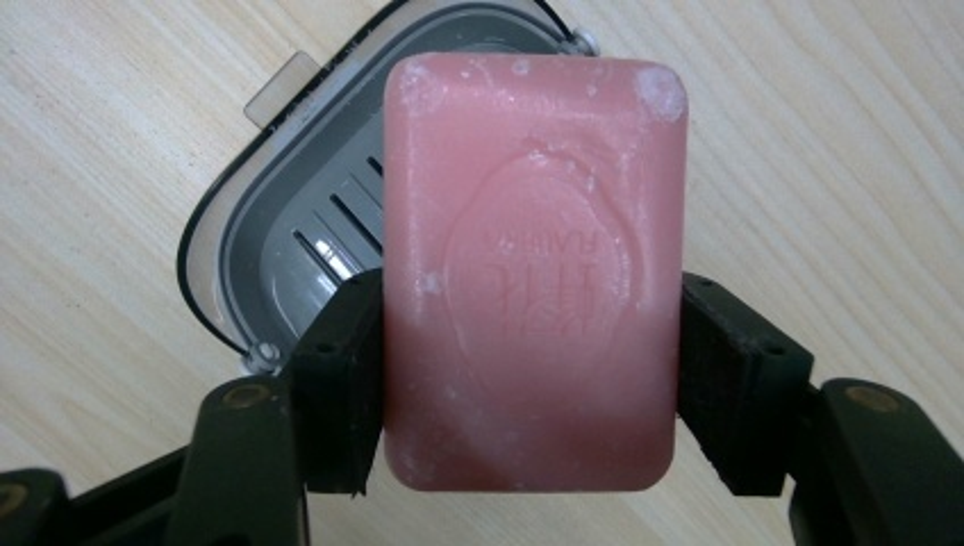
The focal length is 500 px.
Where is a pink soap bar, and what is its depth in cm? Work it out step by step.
Position in the image: (537, 142)
Endpoints: (535, 58), (535, 490)
Apparent size = 490 - 58 = 432 px
True size ≈ 7.1 cm
Distance from the camera = focal length · true size / apparent size = 500 · 7.1 / 432 = 8.2 cm
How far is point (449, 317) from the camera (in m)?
0.081
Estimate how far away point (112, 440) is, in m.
0.191
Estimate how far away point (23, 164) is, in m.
0.173
